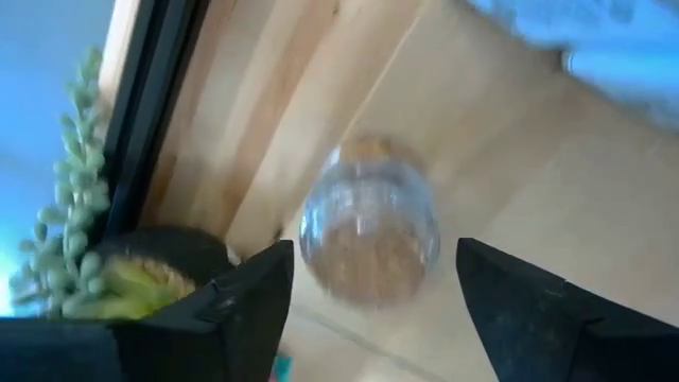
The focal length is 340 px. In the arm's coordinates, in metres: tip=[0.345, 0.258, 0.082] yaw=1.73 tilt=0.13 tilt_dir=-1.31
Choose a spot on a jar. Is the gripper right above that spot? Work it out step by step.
Jar: at (368, 229)
Where the gripper would land: (373, 253)
Gap right in the picture ≈ -0.001 m
Gap up in the picture ≈ 0.018 m
Picture right, in the arm's axes = (cos(yaw), sin(yaw)) = (cos(1.73), sin(1.73)) = (-0.159, 0.987)
Picture up, in the arm's axes = (-sin(yaw), cos(yaw)) = (-0.987, -0.159)
Move = gap right * picture right + gap up * picture up = -0.001 * (-0.159, 0.987) + 0.018 * (-0.987, -0.159) = (-0.018, -0.004) m
New position = tip + move = (0.345, 0.258) + (-0.018, -0.004) = (0.327, 0.254) m
Distance to move = sqrt((-0.018)^2 + (-0.004)^2) = 0.018 m
Lined up (within 0.02 m)? 0.018 < 0.02, so yes
